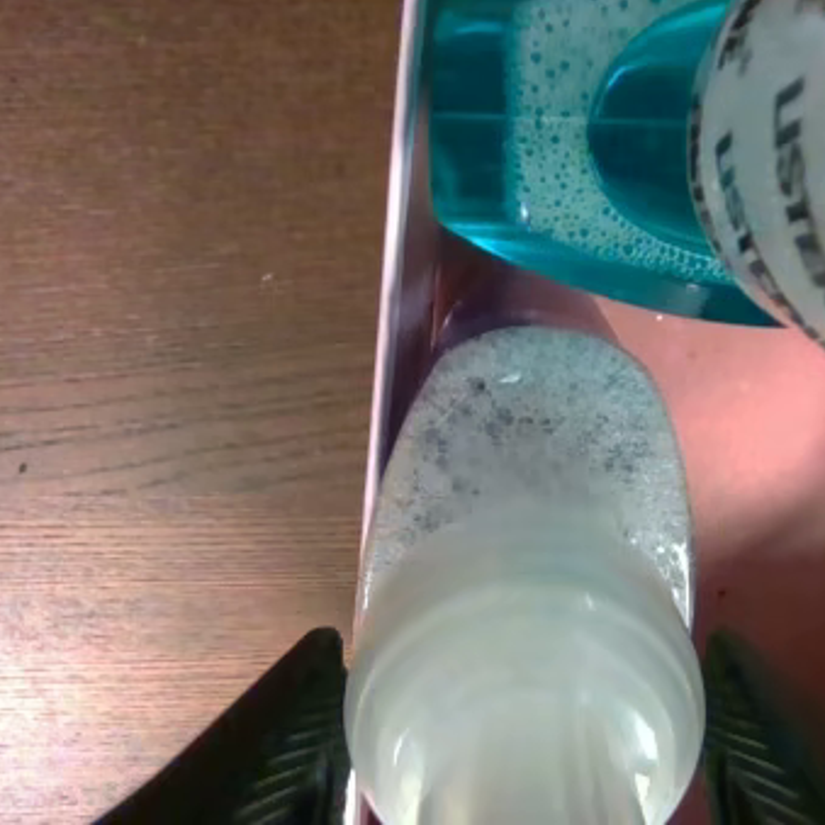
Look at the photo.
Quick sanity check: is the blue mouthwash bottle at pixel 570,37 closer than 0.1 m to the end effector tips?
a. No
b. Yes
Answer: b. Yes
